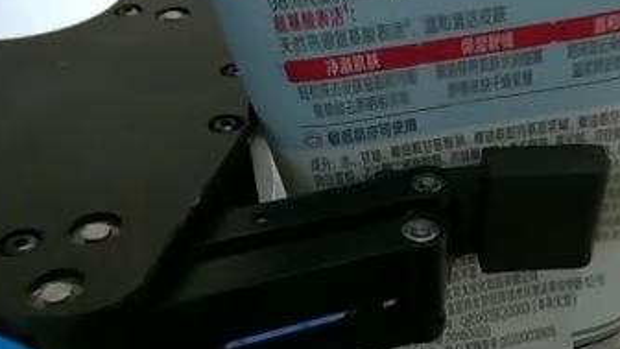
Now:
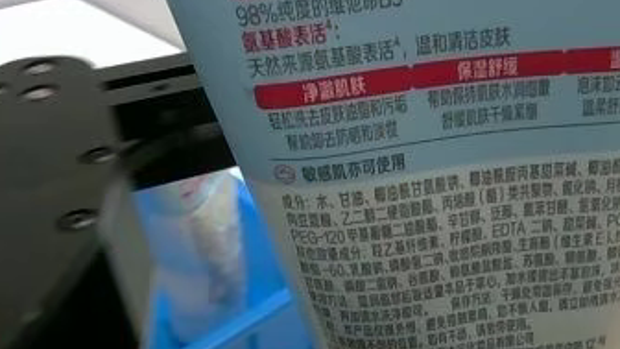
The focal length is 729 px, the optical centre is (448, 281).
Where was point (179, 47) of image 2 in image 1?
hidden
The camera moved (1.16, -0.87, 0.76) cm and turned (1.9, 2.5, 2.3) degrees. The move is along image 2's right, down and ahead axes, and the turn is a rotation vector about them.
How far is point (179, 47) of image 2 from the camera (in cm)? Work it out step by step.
In image 1: hidden, so can't triangulate
Depth ≈ 76.1 cm
